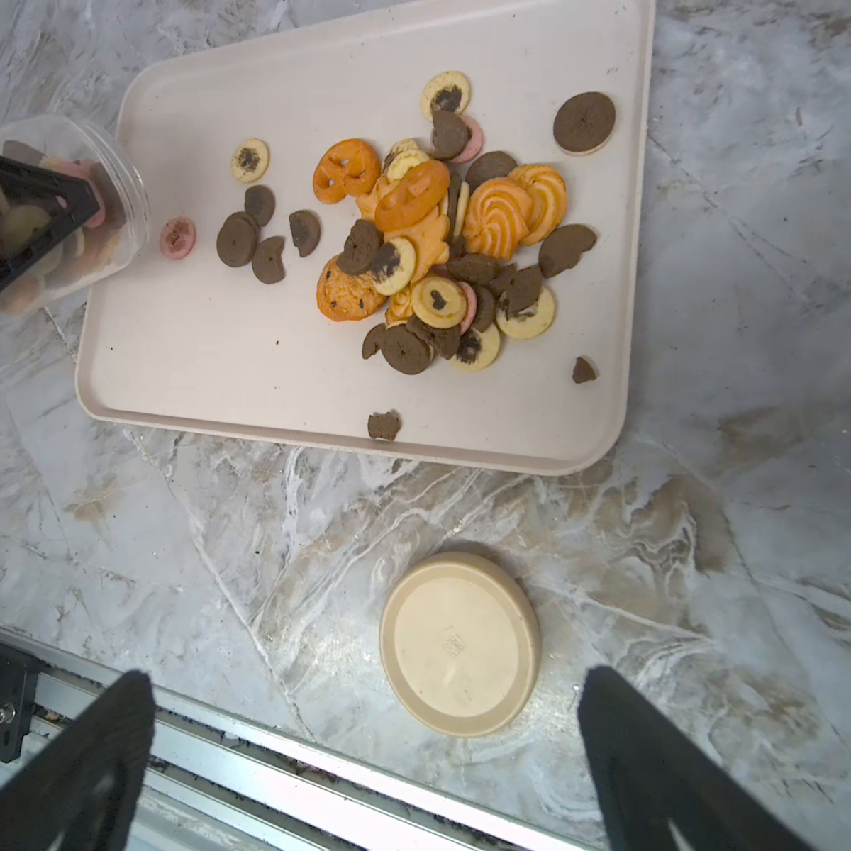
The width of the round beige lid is 8.1 cm.
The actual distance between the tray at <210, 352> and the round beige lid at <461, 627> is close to 23.5 cm.
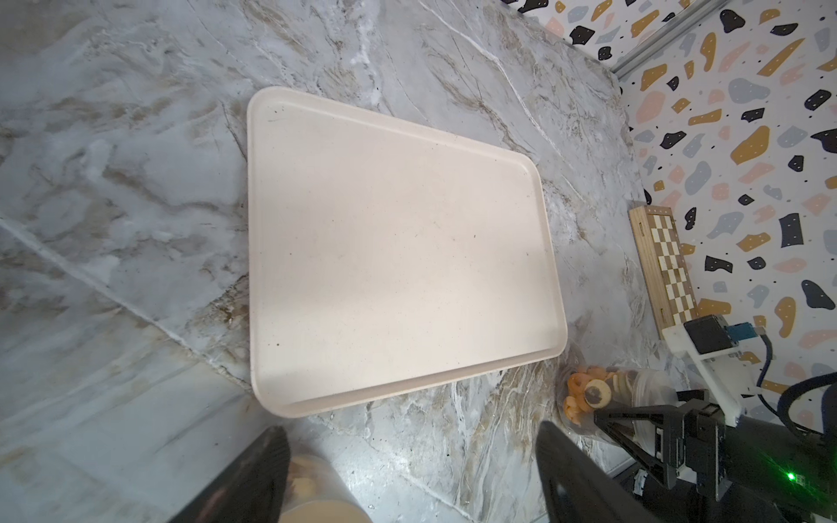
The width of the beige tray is 27.2 cm.
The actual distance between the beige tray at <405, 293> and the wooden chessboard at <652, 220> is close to 54.5 cm.
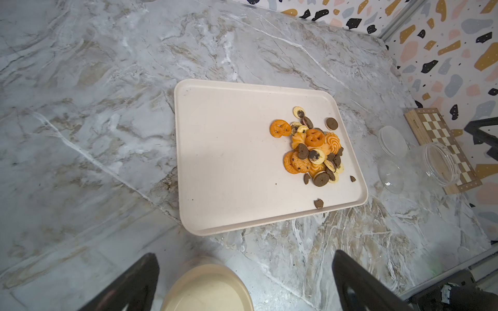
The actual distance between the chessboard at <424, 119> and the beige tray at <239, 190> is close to 59.3 cm.
